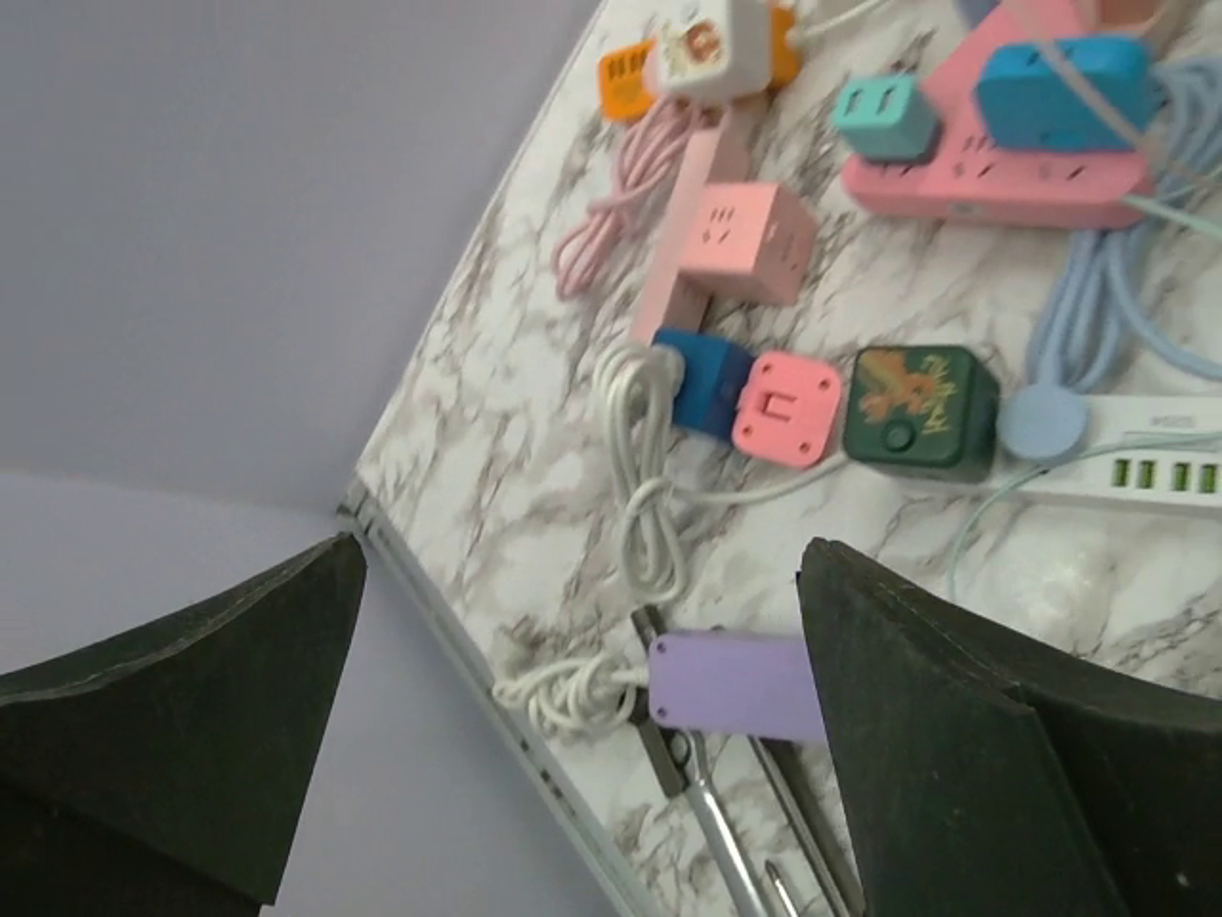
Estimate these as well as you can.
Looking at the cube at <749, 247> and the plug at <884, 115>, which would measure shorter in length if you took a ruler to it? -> plug
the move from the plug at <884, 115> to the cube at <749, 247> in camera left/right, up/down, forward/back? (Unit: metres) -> left 0.052, down 0.040 and forward 0.087
